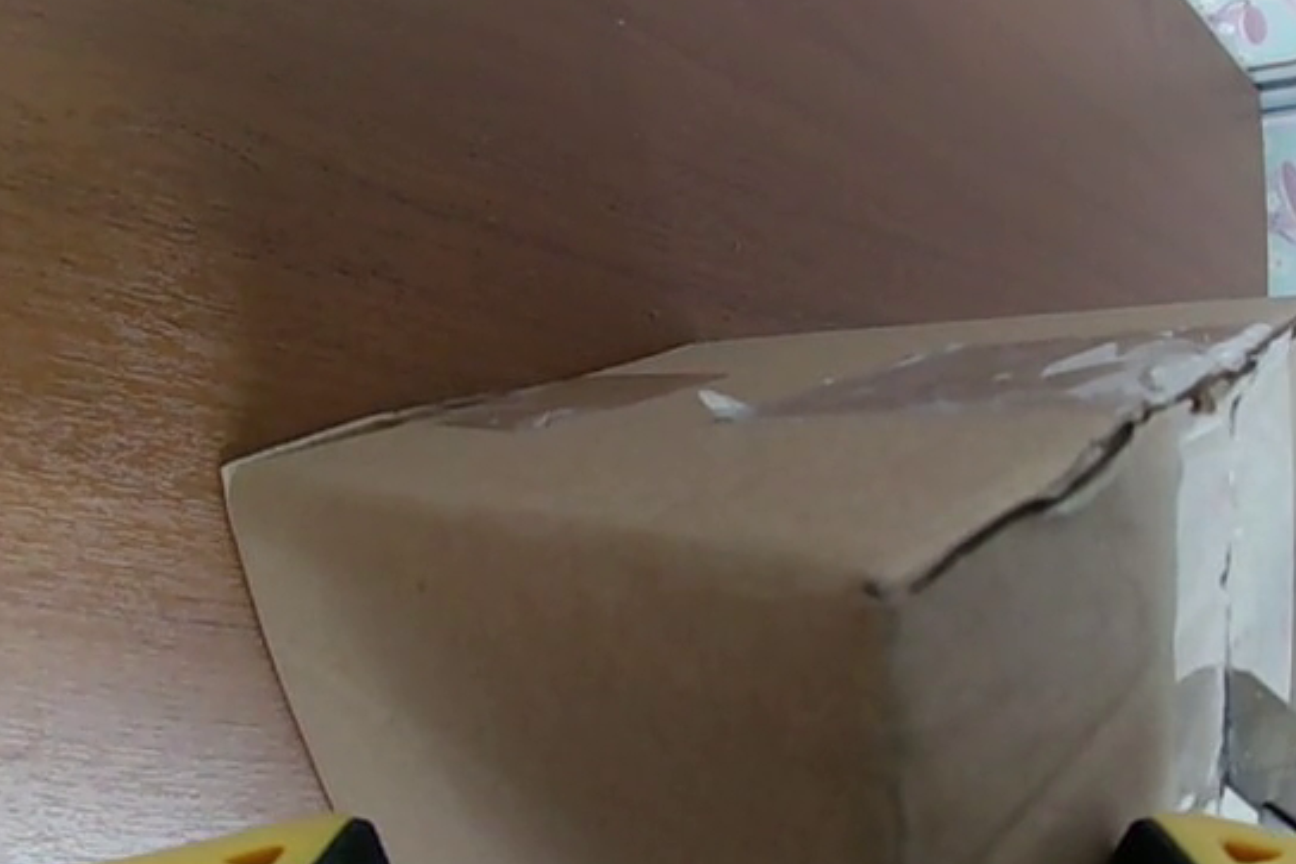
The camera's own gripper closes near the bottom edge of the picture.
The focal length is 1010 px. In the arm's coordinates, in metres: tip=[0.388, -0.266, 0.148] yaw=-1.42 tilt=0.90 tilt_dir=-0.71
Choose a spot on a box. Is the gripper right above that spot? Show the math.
Box: at (754, 681)
Where the gripper would land: (783, 861)
Gap right in the image ≈ -0.014 m
Gap up in the image ≈ 0.023 m
Image right, in the arm's axes = (cos(yaw), sin(yaw)) = (cos(-1.42), sin(-1.42)) = (0.150, -0.989)
Image up, in the arm's axes = (-sin(yaw), cos(yaw)) = (0.989, 0.150)
Move = gap right × image right + gap up × image up = -0.014 × (0.150, -0.989) + 0.023 × (0.989, 0.150) = (0.021, 0.017) m
Target = tip + move = (0.388, -0.266) + (0.021, 0.017) = (0.409, -0.249) m
Distance to move = √(0.021² + 0.017²) = 0.027 m
Lined up (within 0.02 m)? 0.027 ≥ 0.02, so no
